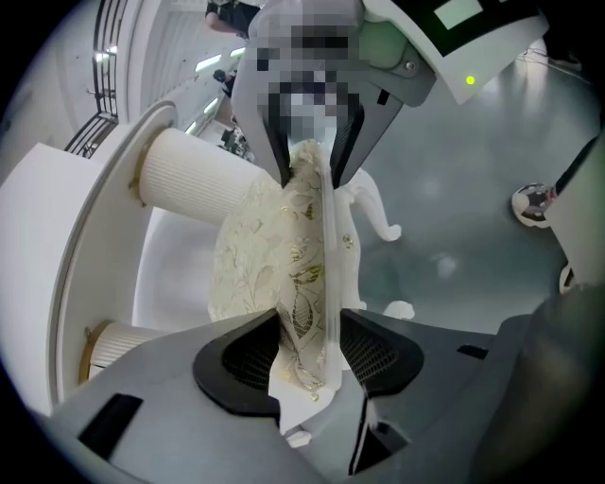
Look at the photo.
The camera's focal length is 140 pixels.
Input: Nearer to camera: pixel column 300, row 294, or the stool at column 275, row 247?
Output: Pixel column 300, row 294.
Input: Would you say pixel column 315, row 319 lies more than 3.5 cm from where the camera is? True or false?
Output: True.
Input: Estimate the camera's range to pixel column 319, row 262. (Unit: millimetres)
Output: ~94 mm.
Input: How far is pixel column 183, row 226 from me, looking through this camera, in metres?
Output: ~0.623 m.
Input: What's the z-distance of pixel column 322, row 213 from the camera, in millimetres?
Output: ~105 mm.
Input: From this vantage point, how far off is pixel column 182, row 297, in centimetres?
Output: ~56.6 cm.
